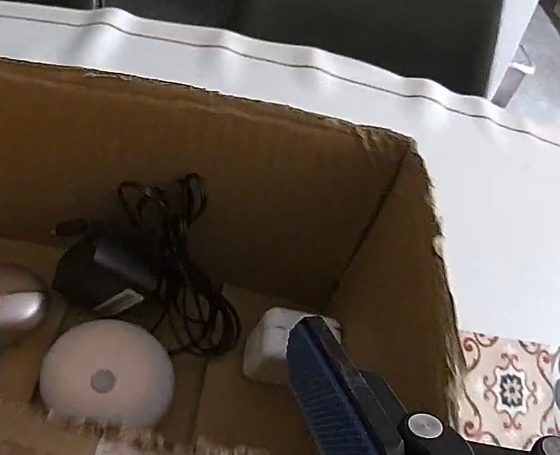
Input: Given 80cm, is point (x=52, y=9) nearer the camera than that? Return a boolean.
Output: true
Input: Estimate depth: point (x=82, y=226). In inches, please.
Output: Close to 10.4in.
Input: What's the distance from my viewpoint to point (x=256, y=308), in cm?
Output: About 30.5cm from the camera.
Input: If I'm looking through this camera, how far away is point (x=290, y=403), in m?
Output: Somewhere near 0.280m.
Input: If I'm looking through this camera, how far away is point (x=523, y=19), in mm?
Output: Somewhere near 1297mm.
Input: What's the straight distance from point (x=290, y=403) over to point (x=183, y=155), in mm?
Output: Roughly 155mm.
